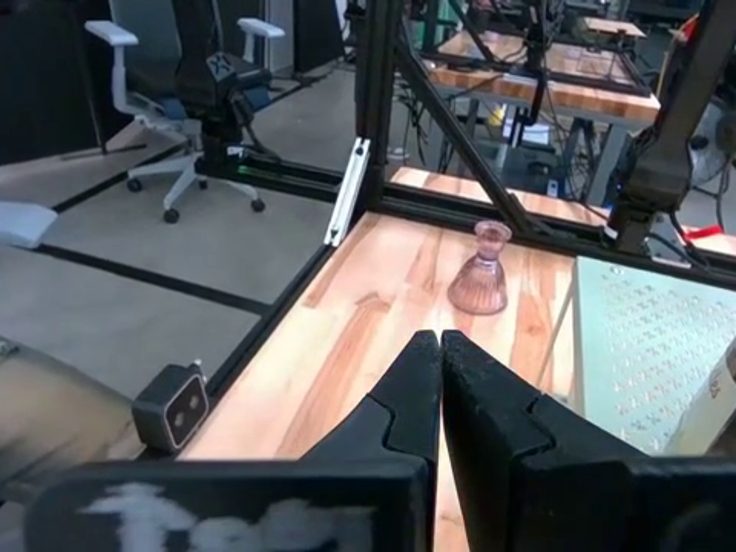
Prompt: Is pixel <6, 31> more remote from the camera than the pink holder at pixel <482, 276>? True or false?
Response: true

